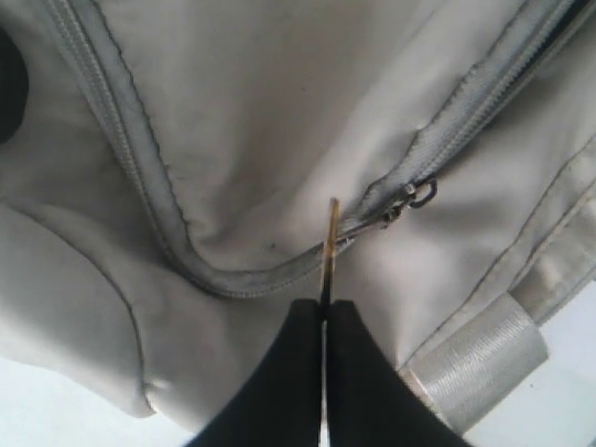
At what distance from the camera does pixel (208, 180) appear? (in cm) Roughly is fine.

18

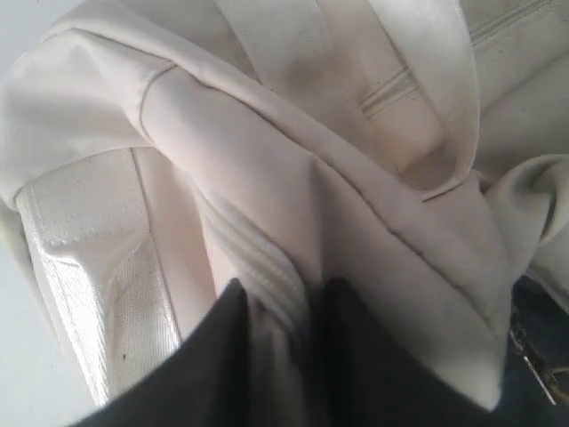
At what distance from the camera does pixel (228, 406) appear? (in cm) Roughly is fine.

8

